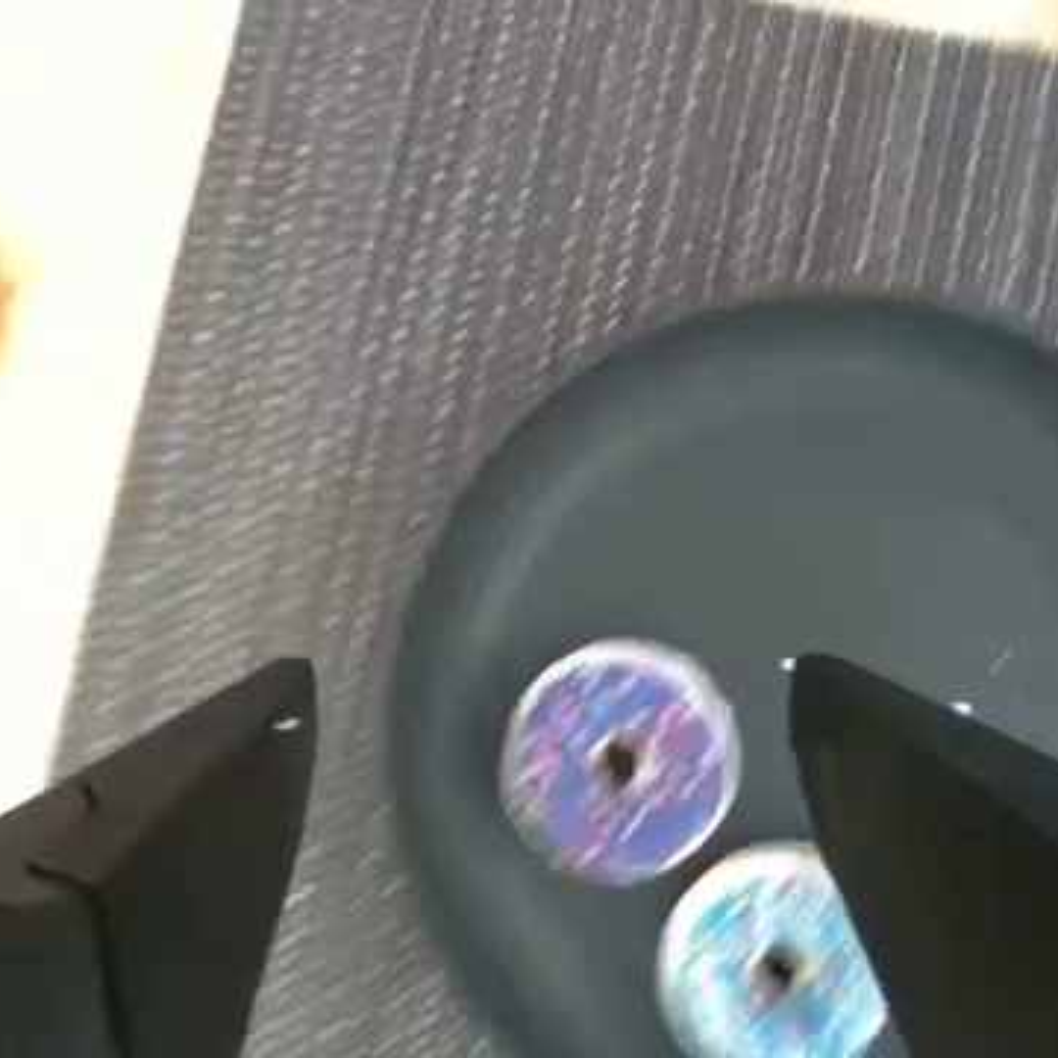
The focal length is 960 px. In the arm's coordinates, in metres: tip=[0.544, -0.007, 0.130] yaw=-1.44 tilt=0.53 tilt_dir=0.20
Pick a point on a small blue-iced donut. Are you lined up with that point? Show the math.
Small blue-iced donut: at (621, 759)
Going straight down, the gripper lands at: (542, 709)
Offset right in the image ≈ 0.017 m
Offset up in the image ≈ -0.010 m
Image right, in the arm's axes = (cos(yaw), sin(yaw)) = (cos(-1.44), sin(-1.44)) = (0.130, -0.991)
Image up, in the arm's axes = (-sin(yaw), cos(yaw)) = (0.991, 0.130)
Move = offset right × image right + offset up × image up = 0.017 × (0.130, -0.991) + (-0.010) × (0.991, 0.130) = (-0.008, -0.018) m
New position = tip + move = (0.544, -0.007) + (-0.008, -0.018) = (0.536, -0.025) m
Length of the move = √((-0.008)² + (-0.018)²) = 0.01970 m
Lined up (within 0.02 m)? 0.01970 < 0.02, so yes
